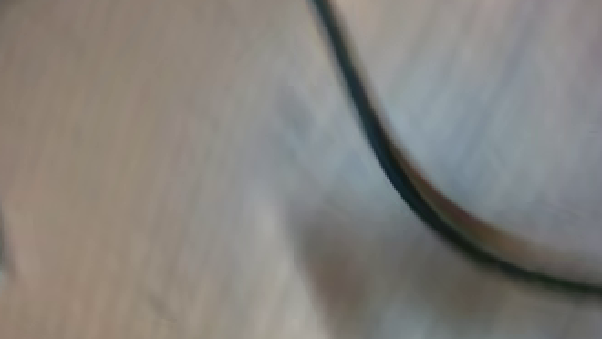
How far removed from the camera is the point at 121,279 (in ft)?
0.694

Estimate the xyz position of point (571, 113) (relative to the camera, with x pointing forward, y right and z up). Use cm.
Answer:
(15.3, 6.9, 1.4)

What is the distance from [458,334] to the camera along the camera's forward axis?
6.52 inches

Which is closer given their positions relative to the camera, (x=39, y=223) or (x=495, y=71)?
(x=495, y=71)

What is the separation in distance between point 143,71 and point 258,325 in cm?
9.5

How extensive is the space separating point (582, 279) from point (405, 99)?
67 millimetres

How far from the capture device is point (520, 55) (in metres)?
0.158

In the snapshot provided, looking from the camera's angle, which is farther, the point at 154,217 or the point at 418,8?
the point at 154,217

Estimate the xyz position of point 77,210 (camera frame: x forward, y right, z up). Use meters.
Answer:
(0.219, -0.084, -0.015)

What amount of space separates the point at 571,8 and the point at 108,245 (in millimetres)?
167

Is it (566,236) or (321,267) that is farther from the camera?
(321,267)

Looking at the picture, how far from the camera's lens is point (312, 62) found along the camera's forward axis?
181 mm

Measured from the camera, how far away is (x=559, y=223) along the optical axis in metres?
0.155

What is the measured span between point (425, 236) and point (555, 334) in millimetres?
42

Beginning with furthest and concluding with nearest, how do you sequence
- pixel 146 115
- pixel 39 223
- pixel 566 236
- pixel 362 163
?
pixel 39 223 → pixel 146 115 → pixel 362 163 → pixel 566 236

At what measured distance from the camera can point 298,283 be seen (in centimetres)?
18.5

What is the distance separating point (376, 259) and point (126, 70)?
11.0 centimetres

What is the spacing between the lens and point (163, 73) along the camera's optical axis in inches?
7.97

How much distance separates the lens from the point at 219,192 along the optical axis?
0.195 m

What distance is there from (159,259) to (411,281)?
88 millimetres

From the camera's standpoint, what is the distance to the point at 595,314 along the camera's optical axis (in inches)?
5.98

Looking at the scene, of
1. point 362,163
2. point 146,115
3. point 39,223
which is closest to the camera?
point 362,163

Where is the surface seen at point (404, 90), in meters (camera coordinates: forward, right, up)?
(0.170, 0.029, 0.023)
